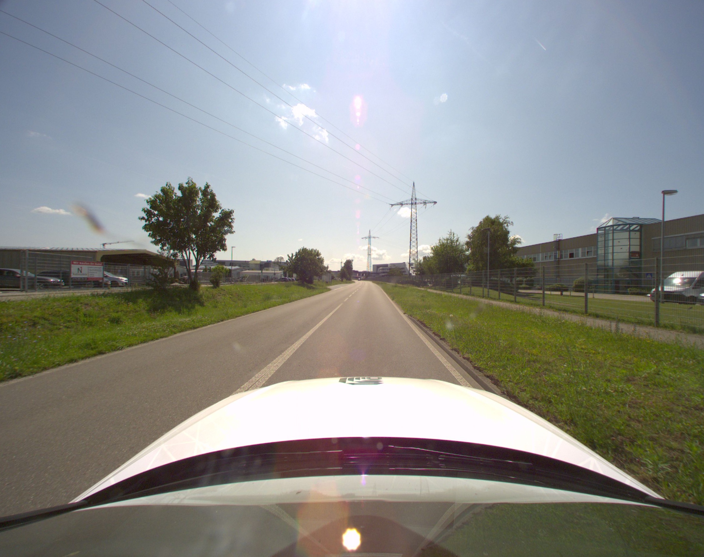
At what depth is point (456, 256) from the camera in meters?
36.9

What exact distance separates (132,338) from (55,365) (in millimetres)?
1871

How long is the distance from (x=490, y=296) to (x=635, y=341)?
1383 centimetres

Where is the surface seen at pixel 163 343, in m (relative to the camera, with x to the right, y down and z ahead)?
(-4.75, 1.61, 6.47)

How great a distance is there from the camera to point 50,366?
4600 mm

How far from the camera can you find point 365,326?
27.7 ft

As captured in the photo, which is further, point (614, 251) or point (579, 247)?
point (579, 247)

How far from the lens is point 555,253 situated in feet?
181

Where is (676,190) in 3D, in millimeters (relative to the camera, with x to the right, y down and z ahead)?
(22351, -5948, 18440)

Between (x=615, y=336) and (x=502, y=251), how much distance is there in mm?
27875

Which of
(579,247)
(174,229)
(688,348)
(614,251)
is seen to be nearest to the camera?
(688,348)

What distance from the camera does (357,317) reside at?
33.9ft

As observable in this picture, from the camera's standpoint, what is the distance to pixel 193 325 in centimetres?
846

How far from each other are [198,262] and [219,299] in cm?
244

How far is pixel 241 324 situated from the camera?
9.13m

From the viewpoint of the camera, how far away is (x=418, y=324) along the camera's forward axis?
839 centimetres

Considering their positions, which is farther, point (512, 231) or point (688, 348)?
point (512, 231)

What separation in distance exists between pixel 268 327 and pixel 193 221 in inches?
395

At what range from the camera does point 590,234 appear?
4739cm

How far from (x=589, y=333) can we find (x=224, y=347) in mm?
8779

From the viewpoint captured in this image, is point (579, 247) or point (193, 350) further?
point (579, 247)

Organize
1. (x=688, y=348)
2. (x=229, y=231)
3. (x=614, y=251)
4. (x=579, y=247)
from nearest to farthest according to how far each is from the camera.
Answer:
(x=688, y=348)
(x=229, y=231)
(x=614, y=251)
(x=579, y=247)

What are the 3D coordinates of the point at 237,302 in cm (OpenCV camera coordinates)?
(-777, 161, 1718)
